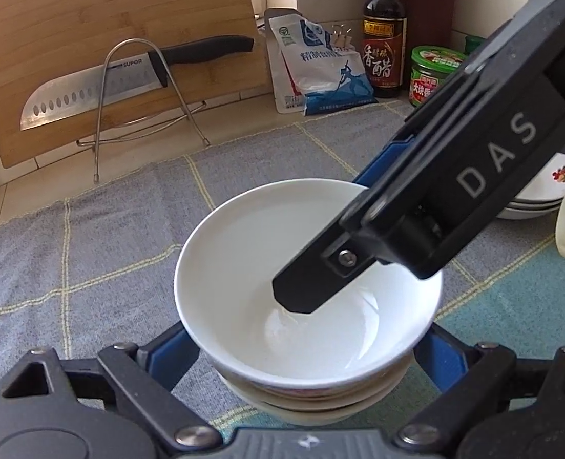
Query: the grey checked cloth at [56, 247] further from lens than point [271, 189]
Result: yes
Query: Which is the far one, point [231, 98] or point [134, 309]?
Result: point [231, 98]
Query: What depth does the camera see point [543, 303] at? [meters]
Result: 0.241 m
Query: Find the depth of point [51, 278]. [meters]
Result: 0.295 m
